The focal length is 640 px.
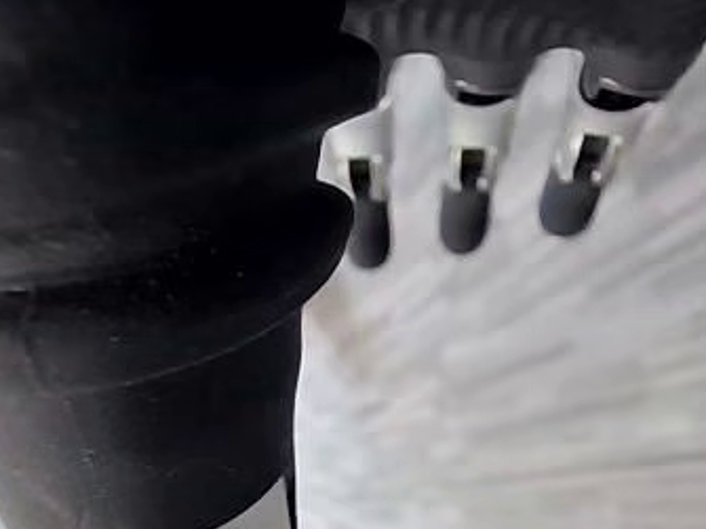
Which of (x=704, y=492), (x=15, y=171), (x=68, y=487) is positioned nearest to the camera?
(x=15, y=171)

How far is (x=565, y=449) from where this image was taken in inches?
39.26

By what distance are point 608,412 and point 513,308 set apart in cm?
24.4

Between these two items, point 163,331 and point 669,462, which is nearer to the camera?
point 163,331

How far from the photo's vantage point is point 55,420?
0.073 metres

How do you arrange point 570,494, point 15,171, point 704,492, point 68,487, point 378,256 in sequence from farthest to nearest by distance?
point 570,494 → point 704,492 → point 378,256 → point 68,487 → point 15,171

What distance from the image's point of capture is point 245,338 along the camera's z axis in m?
0.064

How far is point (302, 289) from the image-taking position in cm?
6.5

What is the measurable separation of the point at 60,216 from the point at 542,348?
100.9 cm

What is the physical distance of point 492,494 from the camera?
126.1 centimetres

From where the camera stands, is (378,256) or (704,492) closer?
(378,256)

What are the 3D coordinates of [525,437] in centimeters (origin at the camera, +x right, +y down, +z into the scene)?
(31.0, 31.3, 110.0)

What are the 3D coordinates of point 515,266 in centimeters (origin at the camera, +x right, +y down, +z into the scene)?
(26.5, 0.4, 102.5)

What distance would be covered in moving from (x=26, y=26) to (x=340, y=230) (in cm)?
3.2

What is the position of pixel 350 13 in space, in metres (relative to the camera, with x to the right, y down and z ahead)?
(0.000, -0.030, 0.080)

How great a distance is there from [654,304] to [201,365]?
31.73 inches

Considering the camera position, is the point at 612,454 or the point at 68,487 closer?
the point at 68,487

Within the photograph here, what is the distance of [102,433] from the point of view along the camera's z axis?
74 millimetres

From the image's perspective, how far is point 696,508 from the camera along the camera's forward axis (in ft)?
2.509

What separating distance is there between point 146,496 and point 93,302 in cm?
3.3

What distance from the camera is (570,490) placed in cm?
100.6

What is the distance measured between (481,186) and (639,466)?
83.6 cm

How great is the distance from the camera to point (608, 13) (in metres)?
0.092
